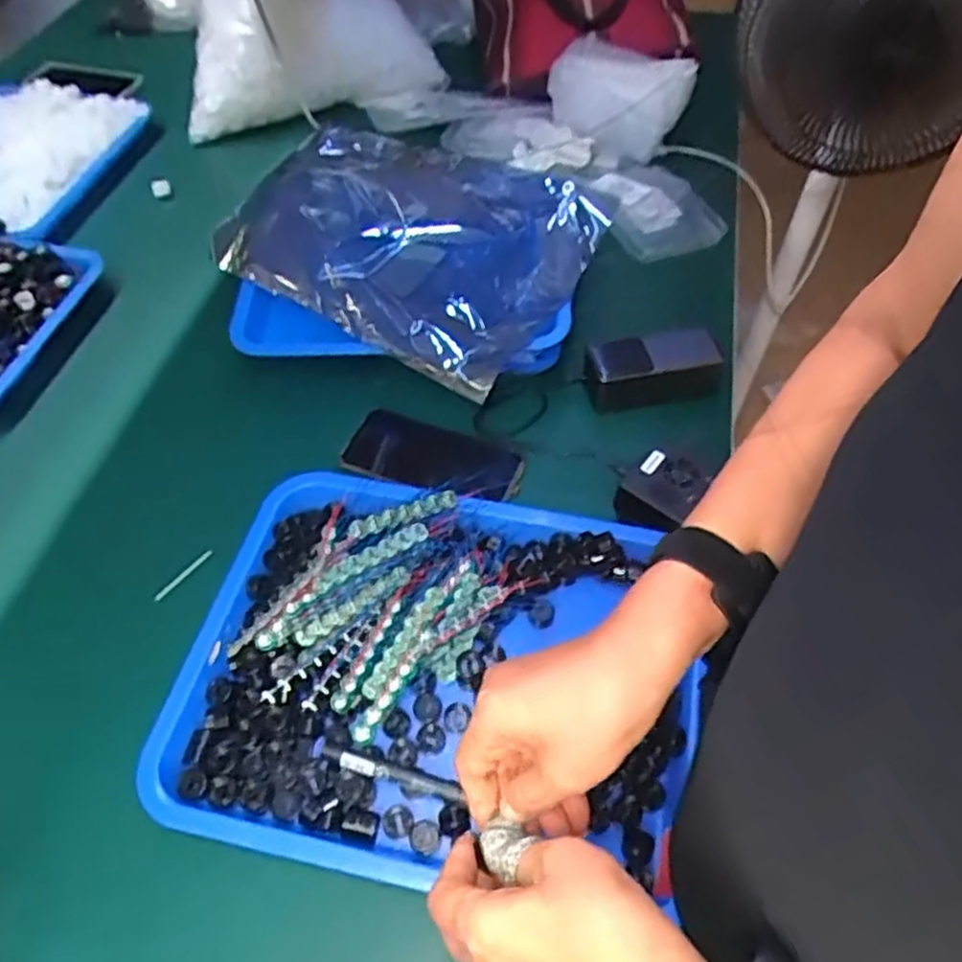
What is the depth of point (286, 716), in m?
0.539
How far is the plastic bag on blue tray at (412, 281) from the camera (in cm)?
73.5
